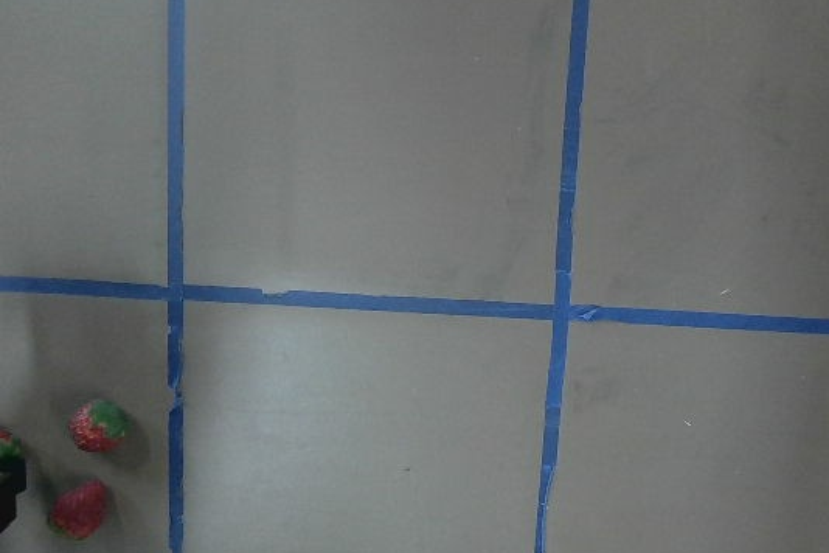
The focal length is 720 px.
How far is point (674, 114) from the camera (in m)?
0.44
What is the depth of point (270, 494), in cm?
47.5
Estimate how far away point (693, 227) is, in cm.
45.1
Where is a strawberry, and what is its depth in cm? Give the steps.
Pixel: (98, 427)
Edge pixels: (80, 408), (116, 445)
Apparent span = sqrt((116 - 80)^2 + (445 - 408)^2) = 52 px
True span: about 3.1 cm
Distance from the camera = focal length * true span / apparent span = 720 * 3.1 / 52 = 42.9 cm
